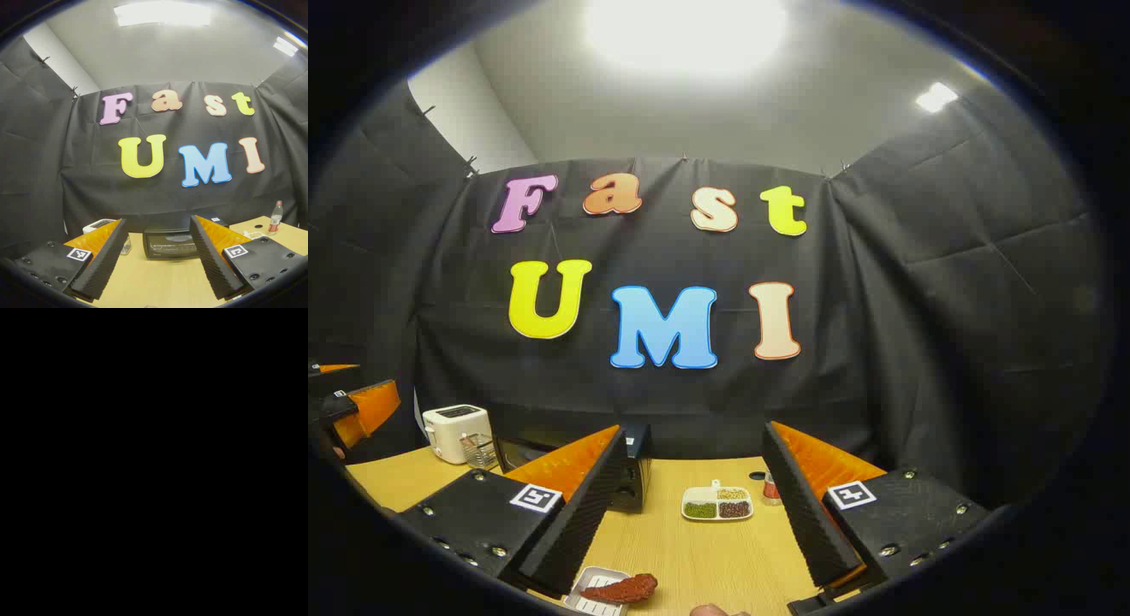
### Point (576, 403) — depth? No need to be exact. Tell me briefly.
I'd say 76 centimeters.

### What's nearer the camera in this picture, point (677, 109) or point (741, 436)? Tell me briefly.
I'd say point (741, 436).

### how far away is point (823, 219) from the camera in this shot
No need to be exact. Tell me briefly.
That's 106 centimeters.

### Is the distance from the camera to point (902, 174) greater than the distance to point (502, 161)? (Y/N)
N

### Say the depth of point (694, 288). No need to be exact. Tell me briefly.
About 88 centimeters.

### Distance from point (823, 219) to point (902, 174)? No need to be exact. Tell me briefly.
Estimated: 43 centimeters.

